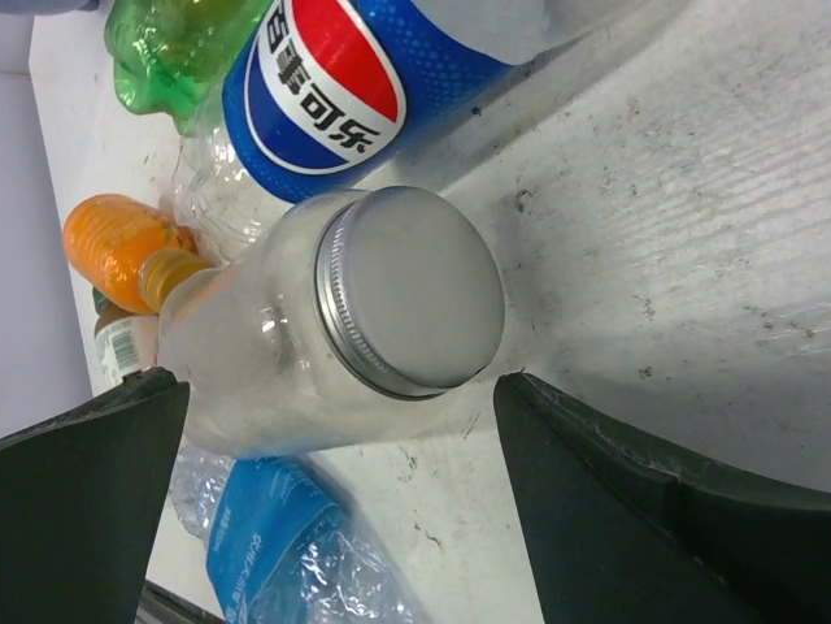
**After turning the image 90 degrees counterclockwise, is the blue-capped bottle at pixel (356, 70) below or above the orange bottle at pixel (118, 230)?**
Above.

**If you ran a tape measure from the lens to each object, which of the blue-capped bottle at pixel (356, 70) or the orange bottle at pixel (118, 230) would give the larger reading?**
The orange bottle.

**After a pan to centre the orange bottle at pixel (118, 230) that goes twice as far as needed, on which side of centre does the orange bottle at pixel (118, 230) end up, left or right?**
Right.

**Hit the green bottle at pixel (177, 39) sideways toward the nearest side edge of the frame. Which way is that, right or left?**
Left.

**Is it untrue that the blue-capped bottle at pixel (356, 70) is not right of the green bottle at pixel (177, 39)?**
Yes.

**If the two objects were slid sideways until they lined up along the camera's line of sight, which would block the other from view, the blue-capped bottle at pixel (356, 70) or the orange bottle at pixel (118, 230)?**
The blue-capped bottle.

